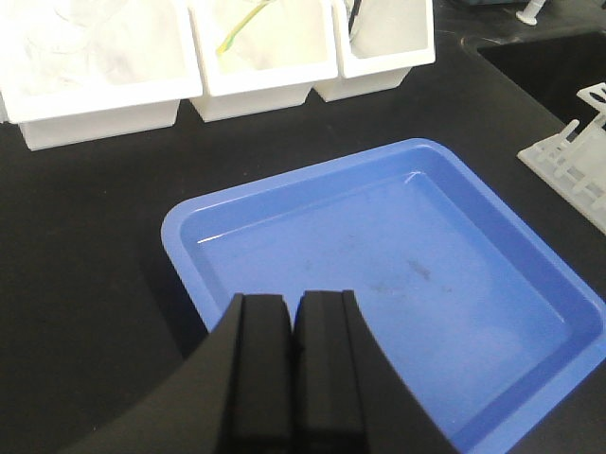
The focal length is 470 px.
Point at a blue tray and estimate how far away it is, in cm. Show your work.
Location: (483, 321)
Edges: (227, 189), (593, 368)
Span in the image = √((593 − 227)² + (368 − 189)²) = 407 px
True span ≈ 31.9 cm
Depth = focal length × true span / span in the image = 470 × 31.9 / 407 = 36.8 cm
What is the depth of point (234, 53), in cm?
55.8
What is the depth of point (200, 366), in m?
0.078
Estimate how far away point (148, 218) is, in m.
0.387
